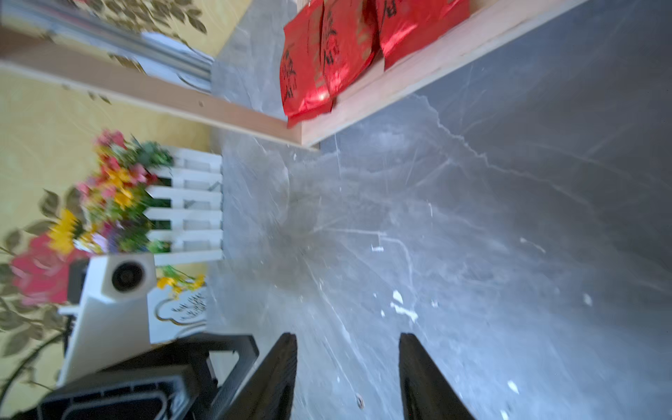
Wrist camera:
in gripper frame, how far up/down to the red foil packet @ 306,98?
0.077 m up
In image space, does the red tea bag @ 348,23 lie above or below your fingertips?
Above
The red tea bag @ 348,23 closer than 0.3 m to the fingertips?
Yes
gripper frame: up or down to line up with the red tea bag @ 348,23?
Up
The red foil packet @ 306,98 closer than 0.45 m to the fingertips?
Yes
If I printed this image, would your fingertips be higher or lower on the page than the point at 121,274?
Lower
